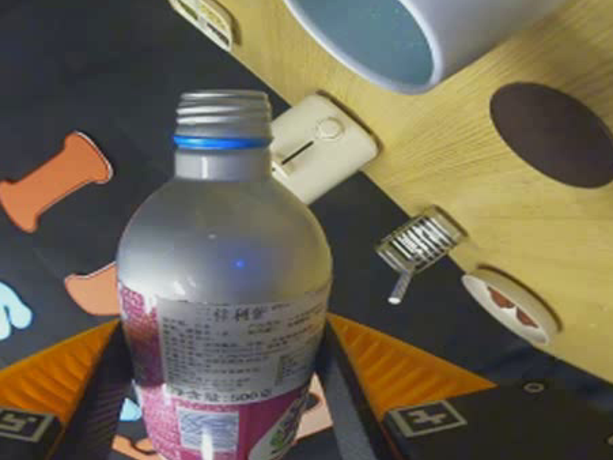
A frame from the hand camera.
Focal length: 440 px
Question: How far apart are the point at [211, 364] and the bottle near [224, 272] in real space, point to point in cm?
Answer: 3.1 centimetres

Question: Nearer to camera: the point at [317, 245], or the point at [457, 55]?
Answer: The point at [457, 55]

Question: Guess how far the dark round coaster is from the lens. Use cm.
Answer: 22.4 centimetres

